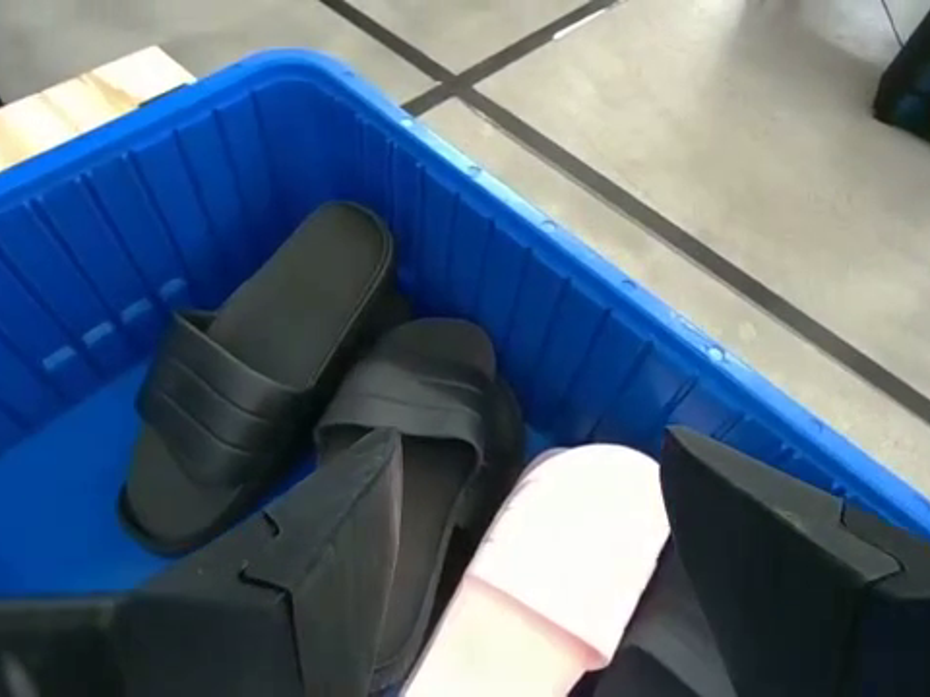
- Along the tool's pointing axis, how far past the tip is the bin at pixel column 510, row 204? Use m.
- About 0.312 metres, forward only.
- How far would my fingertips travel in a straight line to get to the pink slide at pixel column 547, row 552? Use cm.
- Around 28.6 centimetres, I'd say.
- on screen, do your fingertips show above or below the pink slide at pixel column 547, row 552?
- In the photo, the fingertips are above the pink slide at pixel column 547, row 552.
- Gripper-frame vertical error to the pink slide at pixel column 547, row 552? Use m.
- Move the gripper 0.191 metres down.
